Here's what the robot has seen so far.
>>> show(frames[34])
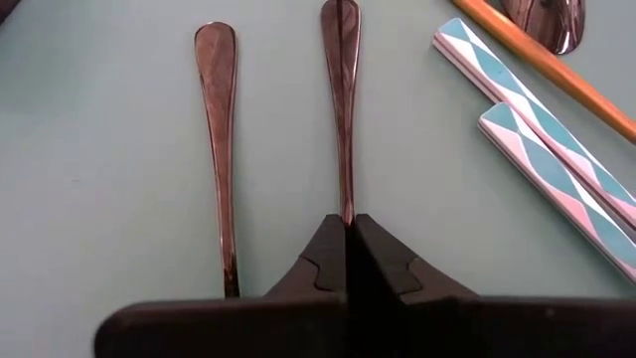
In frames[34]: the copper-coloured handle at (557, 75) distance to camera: 12.3 centimetres
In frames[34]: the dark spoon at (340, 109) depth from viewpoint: 12.1 centimetres
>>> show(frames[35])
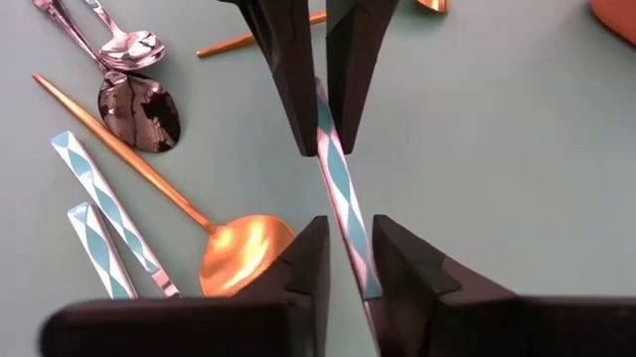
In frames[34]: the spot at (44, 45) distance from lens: 13.1 centimetres
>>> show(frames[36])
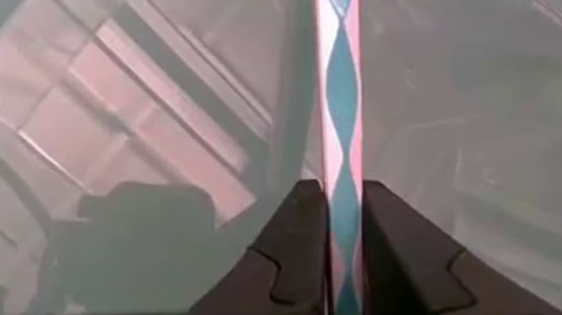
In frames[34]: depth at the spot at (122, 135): 12.0 centimetres
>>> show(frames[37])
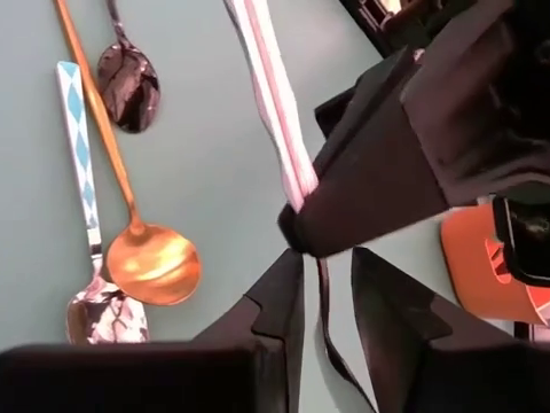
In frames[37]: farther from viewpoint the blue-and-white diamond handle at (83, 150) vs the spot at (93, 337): the blue-and-white diamond handle at (83, 150)
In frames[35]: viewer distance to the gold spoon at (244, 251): 14.9 centimetres
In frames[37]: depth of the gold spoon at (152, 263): 20.2 centimetres
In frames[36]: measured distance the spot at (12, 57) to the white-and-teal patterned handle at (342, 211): 11.2 centimetres
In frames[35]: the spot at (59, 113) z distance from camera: 19.4 centimetres
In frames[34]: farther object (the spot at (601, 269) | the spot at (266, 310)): the spot at (601, 269)
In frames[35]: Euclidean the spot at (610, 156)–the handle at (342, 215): 22.1 centimetres
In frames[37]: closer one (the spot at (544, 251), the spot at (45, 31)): the spot at (544, 251)
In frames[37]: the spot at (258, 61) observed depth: 8.4 centimetres
